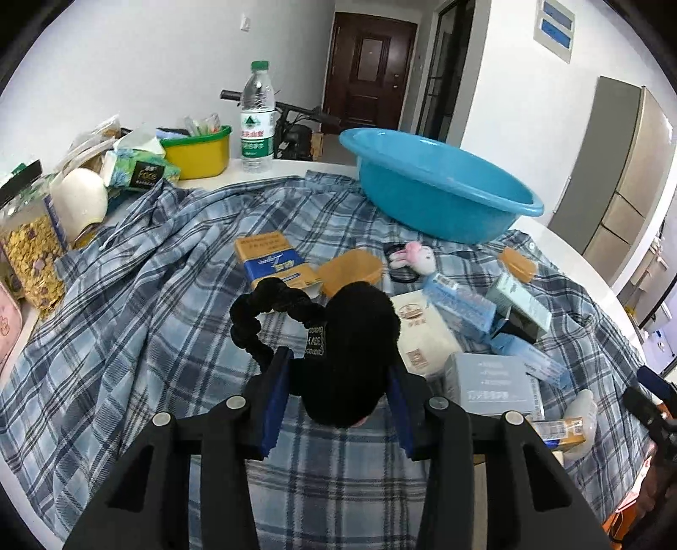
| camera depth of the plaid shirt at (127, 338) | 0.155m |
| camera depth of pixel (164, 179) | 0.316m |
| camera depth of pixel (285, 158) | 1.283m |
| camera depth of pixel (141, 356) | 0.160m |
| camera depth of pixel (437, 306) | 0.228m |
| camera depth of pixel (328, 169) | 0.495m |
